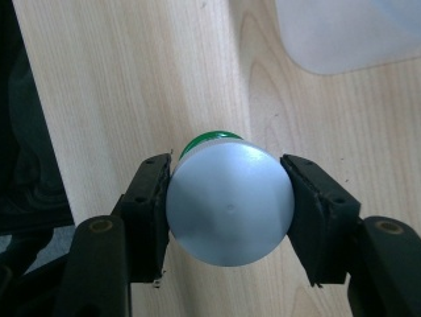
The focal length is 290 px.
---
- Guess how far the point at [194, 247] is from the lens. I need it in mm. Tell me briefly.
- Approximately 89 millimeters.
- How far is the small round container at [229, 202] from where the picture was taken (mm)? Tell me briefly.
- 86 millimeters from the camera.
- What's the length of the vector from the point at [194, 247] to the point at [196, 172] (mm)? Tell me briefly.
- My estimate is 24 millimeters.
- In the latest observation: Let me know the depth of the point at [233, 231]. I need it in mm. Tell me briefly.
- That's 88 millimeters.
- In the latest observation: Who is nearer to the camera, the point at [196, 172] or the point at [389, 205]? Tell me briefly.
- The point at [196, 172], by the look of it.
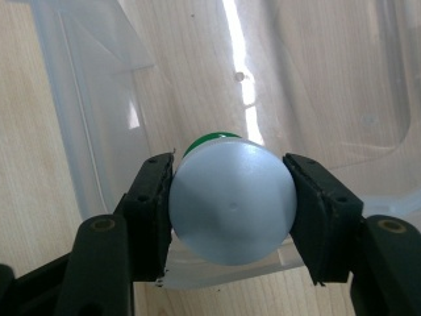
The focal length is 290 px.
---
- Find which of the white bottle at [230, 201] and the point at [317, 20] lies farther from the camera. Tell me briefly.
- The point at [317, 20] lies farther out.
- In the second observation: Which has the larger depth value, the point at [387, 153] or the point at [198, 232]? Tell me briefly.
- That's the point at [387, 153].
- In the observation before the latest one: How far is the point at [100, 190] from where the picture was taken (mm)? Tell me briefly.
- Depth: 179 millimeters.
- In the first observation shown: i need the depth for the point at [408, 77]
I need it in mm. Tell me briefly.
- That's 177 millimeters.
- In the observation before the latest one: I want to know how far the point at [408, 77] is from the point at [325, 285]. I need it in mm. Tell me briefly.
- My estimate is 141 millimeters.
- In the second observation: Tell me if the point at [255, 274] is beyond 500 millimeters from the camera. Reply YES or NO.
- NO.
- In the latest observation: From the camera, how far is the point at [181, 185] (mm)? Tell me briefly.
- Close to 86 millimeters.
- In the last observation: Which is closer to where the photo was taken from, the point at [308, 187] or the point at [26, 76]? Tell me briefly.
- The point at [308, 187].
